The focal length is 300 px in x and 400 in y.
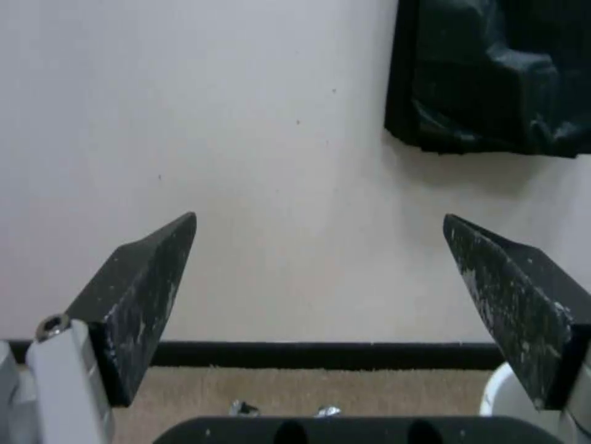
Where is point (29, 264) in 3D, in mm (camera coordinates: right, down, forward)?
(-592, 66, 661)

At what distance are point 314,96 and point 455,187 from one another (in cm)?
29.4

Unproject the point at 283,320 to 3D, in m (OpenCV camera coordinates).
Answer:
(-0.028, 0.164, 0.685)

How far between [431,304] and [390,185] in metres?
0.237

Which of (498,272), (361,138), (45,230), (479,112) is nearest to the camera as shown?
(498,272)

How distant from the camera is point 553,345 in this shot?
7.2cm

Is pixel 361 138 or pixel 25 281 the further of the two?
pixel 25 281

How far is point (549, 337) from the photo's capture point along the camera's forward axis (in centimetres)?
7.3

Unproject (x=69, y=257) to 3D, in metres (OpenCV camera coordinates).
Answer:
(-0.494, 0.053, 0.650)

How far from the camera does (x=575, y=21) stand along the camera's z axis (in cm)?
40.7

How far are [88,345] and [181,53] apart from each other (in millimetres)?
523

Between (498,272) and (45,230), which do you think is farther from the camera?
(45,230)

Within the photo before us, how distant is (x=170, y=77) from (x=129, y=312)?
0.522 meters

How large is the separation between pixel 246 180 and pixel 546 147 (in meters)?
0.492

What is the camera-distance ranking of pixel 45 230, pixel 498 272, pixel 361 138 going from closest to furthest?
1. pixel 498 272
2. pixel 361 138
3. pixel 45 230

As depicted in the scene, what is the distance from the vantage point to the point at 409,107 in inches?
18.23

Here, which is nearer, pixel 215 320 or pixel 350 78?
pixel 350 78

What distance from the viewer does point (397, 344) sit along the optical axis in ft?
2.284

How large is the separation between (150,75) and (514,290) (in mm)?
580

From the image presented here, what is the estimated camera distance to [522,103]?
435 mm

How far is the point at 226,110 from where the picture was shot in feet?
1.761

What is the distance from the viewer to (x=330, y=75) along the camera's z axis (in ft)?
1.674

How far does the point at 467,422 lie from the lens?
0.048 meters
